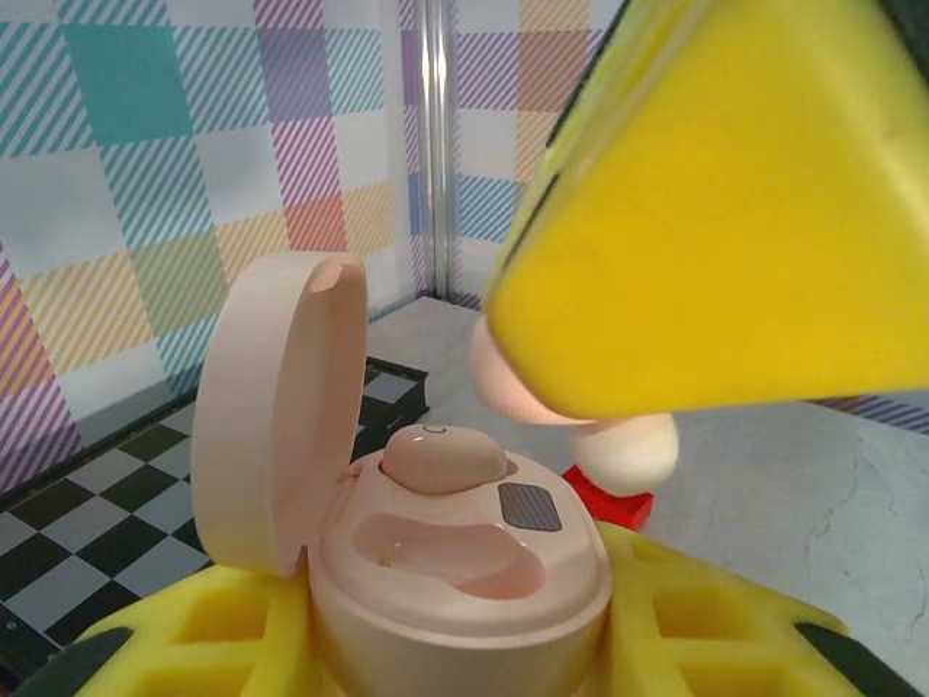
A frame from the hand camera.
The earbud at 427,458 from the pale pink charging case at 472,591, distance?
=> ~2.5 cm
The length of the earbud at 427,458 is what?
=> ~1.9 cm
